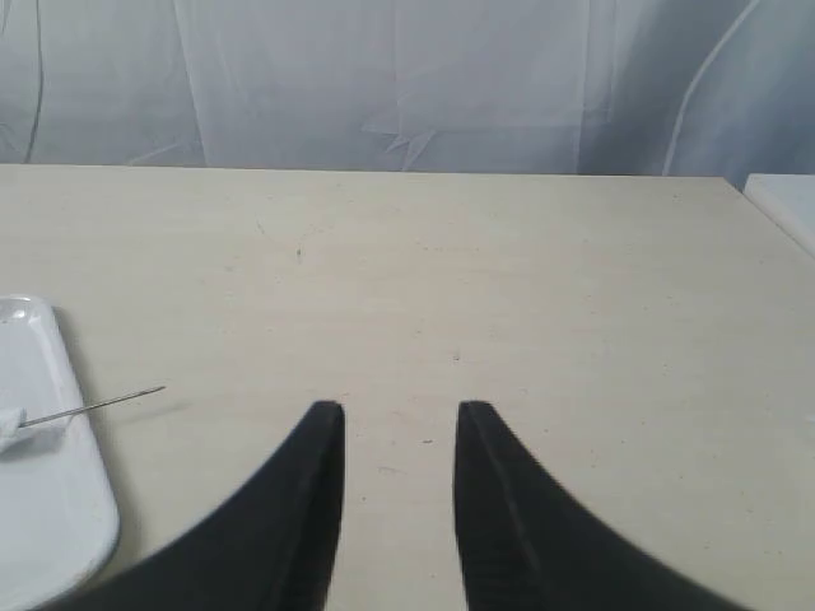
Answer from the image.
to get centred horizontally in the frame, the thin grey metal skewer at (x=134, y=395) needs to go right.
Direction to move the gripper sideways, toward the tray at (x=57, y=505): left.
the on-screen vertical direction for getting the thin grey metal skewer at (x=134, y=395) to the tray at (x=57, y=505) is down
